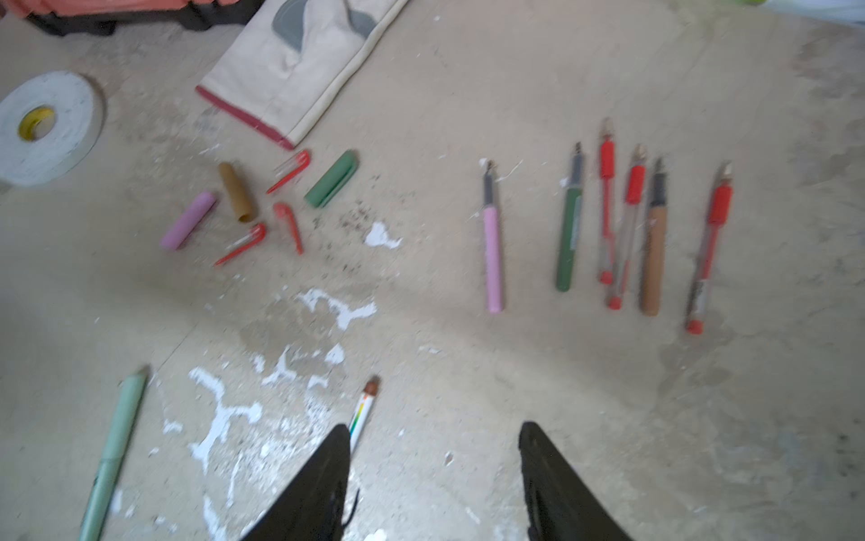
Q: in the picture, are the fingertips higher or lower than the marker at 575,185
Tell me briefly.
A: In the picture, the fingertips appear lower than the marker at 575,185.
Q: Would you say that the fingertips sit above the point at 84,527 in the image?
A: Yes.
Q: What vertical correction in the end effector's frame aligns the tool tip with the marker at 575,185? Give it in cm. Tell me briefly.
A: You'd move 3.5 centimetres up.
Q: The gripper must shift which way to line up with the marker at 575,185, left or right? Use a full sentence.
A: Relative to my fingers, the marker at 575,185 is on my right.
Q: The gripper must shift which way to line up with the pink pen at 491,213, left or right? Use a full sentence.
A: Relative to my fingers, the pink pen at 491,213 is on my right.
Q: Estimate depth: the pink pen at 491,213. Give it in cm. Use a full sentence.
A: Seen from the camera, the pink pen at 491,213 lies at a depth of 24.8 centimetres.
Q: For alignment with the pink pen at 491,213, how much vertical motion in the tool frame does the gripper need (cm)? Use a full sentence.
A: In the wrist view, the vertical jog that puts the tool tip in line with the pink pen at 491,213 is 1.6 centimetres up.
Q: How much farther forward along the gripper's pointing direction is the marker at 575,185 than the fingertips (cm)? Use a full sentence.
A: For the fingertips to be even with the marker at 575,185, the arm must advance 19.0 centimetres.
